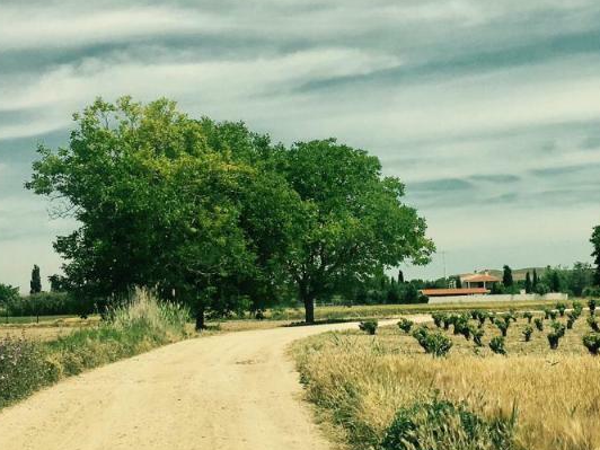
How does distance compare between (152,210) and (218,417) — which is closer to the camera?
(218,417)

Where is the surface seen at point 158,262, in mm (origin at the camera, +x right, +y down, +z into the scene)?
(-8425, 2214, 59350)

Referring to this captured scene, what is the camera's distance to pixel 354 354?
28.3m

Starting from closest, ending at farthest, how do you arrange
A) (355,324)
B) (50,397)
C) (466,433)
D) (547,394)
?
(466,433) < (547,394) < (50,397) < (355,324)

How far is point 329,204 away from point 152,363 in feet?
162

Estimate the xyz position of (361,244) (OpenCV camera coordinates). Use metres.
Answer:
(5.07, 1.57, 78.93)

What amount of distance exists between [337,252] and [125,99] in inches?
866

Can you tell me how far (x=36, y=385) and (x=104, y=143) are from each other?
40963 mm

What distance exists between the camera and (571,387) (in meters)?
16.0

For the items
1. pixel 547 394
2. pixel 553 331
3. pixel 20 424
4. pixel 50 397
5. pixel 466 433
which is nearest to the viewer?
pixel 466 433

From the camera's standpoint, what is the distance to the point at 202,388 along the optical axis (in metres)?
22.8

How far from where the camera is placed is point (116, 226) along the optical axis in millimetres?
60279

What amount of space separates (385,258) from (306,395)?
194 feet

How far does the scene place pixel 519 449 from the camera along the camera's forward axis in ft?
31.8

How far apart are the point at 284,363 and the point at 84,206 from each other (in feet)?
116

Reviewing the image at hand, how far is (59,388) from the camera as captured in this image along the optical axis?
23.8m

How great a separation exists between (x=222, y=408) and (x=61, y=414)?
298 centimetres

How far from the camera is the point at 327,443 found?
1485cm

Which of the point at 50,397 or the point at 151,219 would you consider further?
the point at 151,219

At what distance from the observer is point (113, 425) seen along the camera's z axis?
17.0 meters

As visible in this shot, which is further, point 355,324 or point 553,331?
point 355,324

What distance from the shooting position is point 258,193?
2625 inches

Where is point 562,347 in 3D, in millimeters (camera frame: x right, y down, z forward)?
(11611, 5464, 42169)
